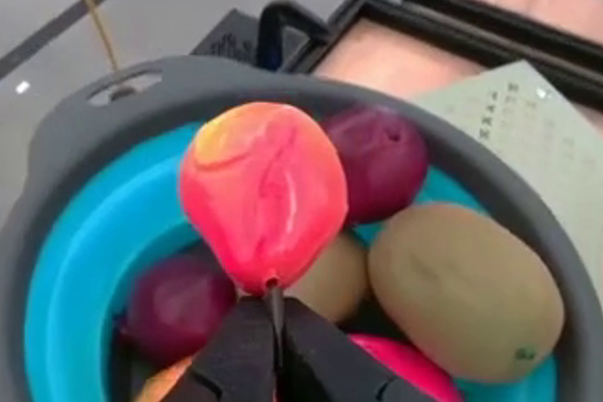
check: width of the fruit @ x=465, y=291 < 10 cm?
yes
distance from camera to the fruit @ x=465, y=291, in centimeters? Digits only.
19.2
